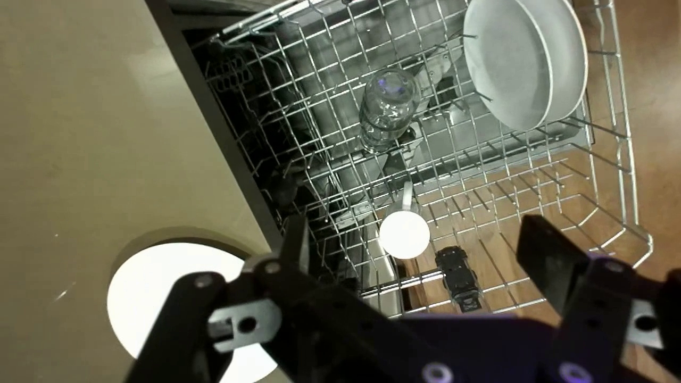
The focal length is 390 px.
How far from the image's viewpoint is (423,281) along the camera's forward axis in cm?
81.5

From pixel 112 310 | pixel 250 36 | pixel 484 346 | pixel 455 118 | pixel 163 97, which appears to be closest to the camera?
pixel 484 346

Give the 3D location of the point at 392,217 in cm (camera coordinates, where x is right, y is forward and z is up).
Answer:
(8.3, 65.9, -4.2)

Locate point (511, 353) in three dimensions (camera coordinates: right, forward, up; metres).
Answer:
(0.036, 0.084, -0.035)

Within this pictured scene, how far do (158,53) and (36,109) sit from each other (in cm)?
13.7

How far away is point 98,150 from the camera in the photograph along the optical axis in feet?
1.222

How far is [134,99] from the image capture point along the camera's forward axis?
350 mm

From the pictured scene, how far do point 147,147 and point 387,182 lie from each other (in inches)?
17.97

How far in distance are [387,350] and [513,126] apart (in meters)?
0.592

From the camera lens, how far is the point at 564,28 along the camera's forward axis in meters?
0.454

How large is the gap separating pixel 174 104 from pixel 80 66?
0.283 ft

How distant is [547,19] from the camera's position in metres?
0.464

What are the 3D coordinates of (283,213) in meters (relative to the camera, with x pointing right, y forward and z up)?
(-0.102, 0.668, -0.036)

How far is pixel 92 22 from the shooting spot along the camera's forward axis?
32.7 cm

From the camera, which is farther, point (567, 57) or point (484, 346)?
point (567, 57)

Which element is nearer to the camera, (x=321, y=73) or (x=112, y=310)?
(x=112, y=310)

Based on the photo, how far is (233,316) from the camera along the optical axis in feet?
0.364

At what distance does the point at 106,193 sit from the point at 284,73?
0.382m

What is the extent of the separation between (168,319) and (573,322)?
0.300ft

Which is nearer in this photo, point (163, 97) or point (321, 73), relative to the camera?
point (163, 97)

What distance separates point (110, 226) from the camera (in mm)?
405

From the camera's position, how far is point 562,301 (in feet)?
0.427

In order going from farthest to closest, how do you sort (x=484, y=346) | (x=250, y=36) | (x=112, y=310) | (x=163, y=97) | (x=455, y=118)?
(x=455, y=118) > (x=250, y=36) > (x=112, y=310) > (x=163, y=97) > (x=484, y=346)
